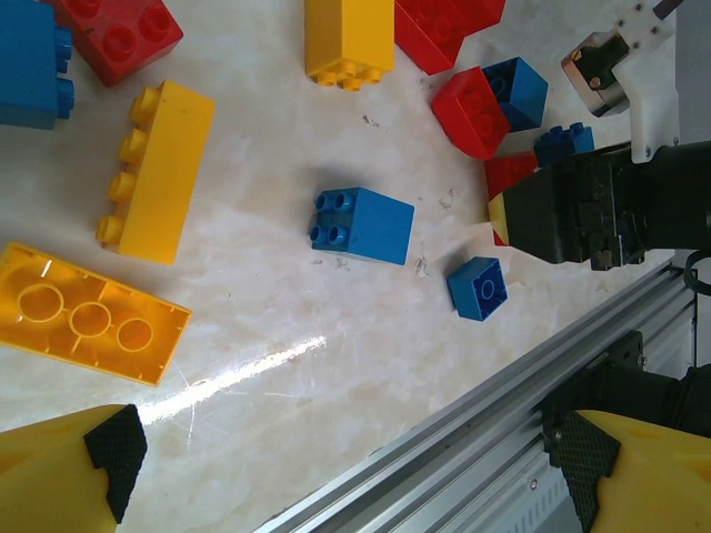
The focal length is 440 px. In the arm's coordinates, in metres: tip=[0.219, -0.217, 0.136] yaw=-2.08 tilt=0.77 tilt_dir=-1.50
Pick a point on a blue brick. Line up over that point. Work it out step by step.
Blue brick: at (361, 222)
Spot straight below the gripper: (173, 333)
Gap right in the image ≈ 0.077 m
Gap up in the image ≈ 0.050 m
Image right, in the arm's axes = (cos(yaw), sin(yaw)) = (cos(-2.08), sin(-2.08)) = (-0.487, -0.873)
Image up, in the arm's axes = (-sin(yaw), cos(yaw)) = (0.873, -0.487)
Move = gap right × image right + gap up × image up = 0.077 × (-0.487, -0.873) + 0.050 × (0.873, -0.487) = (0.006, -0.092) m
Target = tip + move = (0.219, -0.217) + (0.006, -0.092) = (0.225, -0.309) m
Length of the move = √(0.006² + (-0.092)²) = 0.092 m
Lined up already (within 0.02 m)? 0.092 ≥ 0.02, so no
